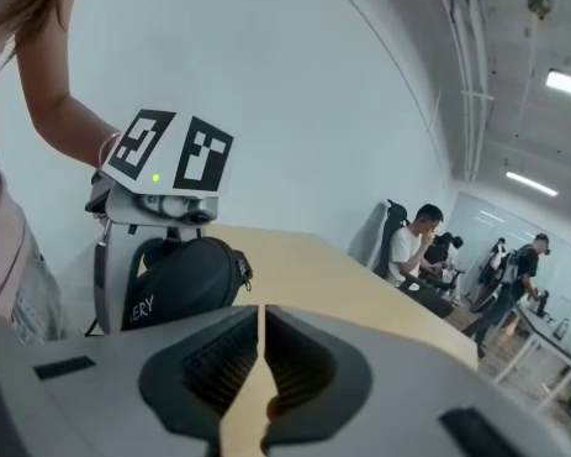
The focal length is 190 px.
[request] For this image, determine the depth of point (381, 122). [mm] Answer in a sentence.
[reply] Its depth is about 1164 mm.
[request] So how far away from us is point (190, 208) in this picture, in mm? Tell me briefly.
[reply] Approximately 141 mm.
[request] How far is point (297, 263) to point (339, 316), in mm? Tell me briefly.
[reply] 264 mm or so.
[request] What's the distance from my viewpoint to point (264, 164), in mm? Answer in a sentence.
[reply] I'd estimate 791 mm.
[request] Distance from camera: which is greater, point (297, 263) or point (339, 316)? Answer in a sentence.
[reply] The more distant is point (297, 263).
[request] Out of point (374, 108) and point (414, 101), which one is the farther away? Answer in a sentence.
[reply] Point (414, 101) is farther.
